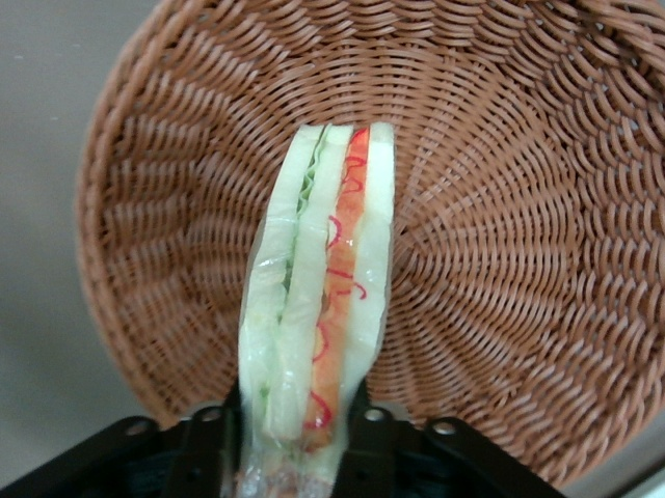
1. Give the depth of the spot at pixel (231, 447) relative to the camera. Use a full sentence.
The depth of the spot at pixel (231, 447) is 11.6 cm.
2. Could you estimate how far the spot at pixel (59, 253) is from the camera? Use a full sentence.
The picture puts the spot at pixel (59, 253) at a depth of 25.7 cm.
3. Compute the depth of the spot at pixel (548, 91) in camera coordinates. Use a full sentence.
In this image, the depth of the spot at pixel (548, 91) is roughly 19.2 cm.
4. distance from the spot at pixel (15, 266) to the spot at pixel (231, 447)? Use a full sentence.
The segment joining the spot at pixel (15, 266) and the spot at pixel (231, 447) has a length of 23.6 cm.
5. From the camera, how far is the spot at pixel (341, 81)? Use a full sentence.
The spot at pixel (341, 81) has a depth from the camera of 20.5 cm.
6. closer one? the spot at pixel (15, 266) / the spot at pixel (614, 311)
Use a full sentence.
For the spot at pixel (15, 266) versus the spot at pixel (614, 311), closer to the camera is the spot at pixel (614, 311).
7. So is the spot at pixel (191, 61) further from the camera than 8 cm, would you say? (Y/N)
Y.
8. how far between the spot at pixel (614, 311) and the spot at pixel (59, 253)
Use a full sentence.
The segment joining the spot at pixel (614, 311) and the spot at pixel (59, 253) has a length of 32.3 cm.
